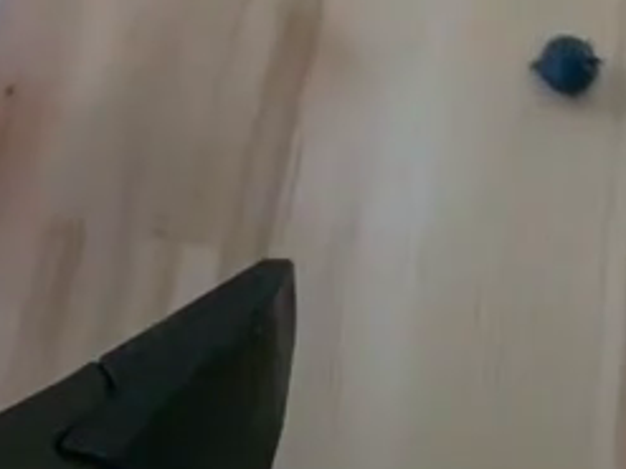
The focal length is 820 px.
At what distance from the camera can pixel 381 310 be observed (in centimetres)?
19.3

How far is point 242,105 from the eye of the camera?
0.206 metres

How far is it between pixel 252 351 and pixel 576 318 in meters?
0.120

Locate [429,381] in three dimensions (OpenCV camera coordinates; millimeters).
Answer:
(27, 33, 190)

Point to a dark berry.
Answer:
(563, 67)

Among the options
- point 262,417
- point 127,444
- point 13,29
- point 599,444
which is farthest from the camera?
point 13,29

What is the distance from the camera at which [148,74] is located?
0.209m

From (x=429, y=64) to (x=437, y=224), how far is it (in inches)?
1.66

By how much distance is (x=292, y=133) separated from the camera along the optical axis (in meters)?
0.204

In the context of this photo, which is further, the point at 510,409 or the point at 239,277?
the point at 510,409

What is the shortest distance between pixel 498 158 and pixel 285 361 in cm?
11.3

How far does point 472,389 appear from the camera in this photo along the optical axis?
18.9cm

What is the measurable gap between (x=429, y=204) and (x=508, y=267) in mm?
24

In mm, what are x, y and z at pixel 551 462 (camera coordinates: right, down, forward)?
(54, 51, 184)

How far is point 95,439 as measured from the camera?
0.215 feet

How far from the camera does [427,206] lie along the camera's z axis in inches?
7.78

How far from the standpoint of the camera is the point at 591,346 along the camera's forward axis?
0.616 feet

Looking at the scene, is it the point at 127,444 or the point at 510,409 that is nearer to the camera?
the point at 127,444
